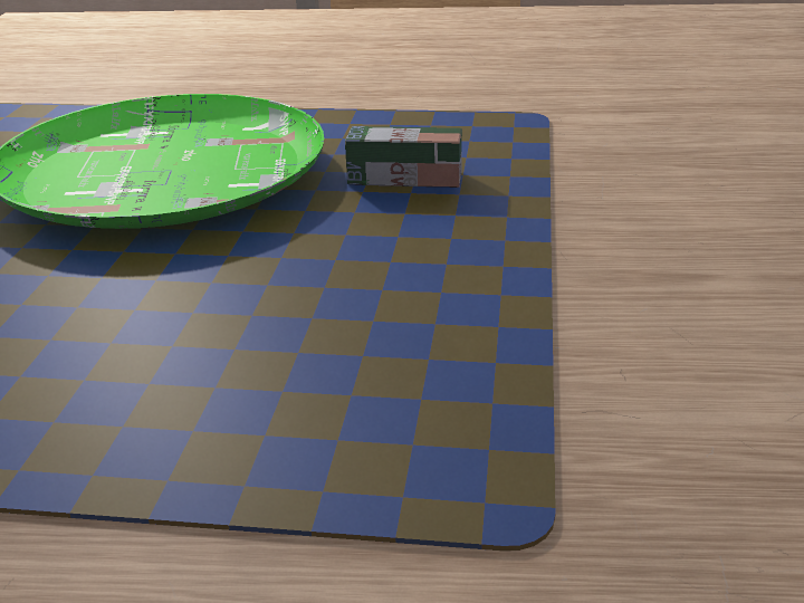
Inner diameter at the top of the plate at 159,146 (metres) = 0.19
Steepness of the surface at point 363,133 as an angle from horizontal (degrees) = 0
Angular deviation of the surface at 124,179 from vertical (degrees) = 90
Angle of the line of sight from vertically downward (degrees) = 59
